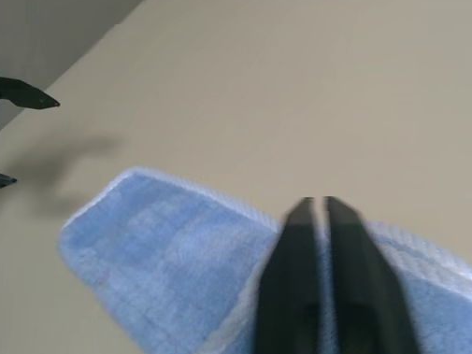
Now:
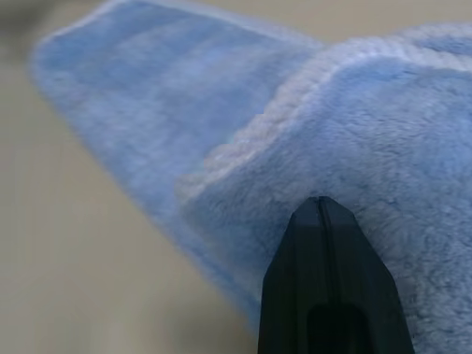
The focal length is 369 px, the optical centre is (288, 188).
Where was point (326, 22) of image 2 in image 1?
[286, 195]
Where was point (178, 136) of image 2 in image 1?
[186, 312]
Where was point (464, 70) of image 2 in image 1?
hidden
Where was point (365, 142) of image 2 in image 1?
hidden
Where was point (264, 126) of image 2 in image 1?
[248, 307]
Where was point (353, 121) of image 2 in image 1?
hidden
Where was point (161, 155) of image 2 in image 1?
[174, 329]
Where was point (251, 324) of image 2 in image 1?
out of view
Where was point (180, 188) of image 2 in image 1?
out of view
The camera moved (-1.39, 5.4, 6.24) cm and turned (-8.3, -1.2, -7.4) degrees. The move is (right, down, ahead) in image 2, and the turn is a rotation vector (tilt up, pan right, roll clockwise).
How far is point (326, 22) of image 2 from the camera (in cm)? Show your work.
Match in image 1: (286, 195)
Lens distortion: small
Corrected for the turn = (286, 195) rotated by (8.3, 1.2, 7.4) degrees = (296, 142)
Shift in y = 142 - 22 = 120 px
Pixels from centre = 142 - 188 = -46 px
Depth = (focal length * move down - pixels from centre * move ahead) / shift = (369 * 5.4 - (-46) * 6.24) / 120 = (1992.6 - (-287.04)) / 120 = 2279.64 / 120 = 19.0 cm
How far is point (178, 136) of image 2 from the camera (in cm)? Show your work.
Match in image 1: (186, 312)
Lens distortion: small
Corrected for the turn = (186, 312) rotated by (8.3, 1.2, 7.4) degrees = (186, 242)
Shift in y = 242 - 136 = 106 px
Pixels from centre = 242 - 188 = 54 px
Depth = (focal length * move down - pixels from centre * move ahead) / shift = (369 * 5.4 - 54 * 6.24) / 106 = (1992.6 - 336.96) / 106 = 1655.64 / 106 = 15.6 cm
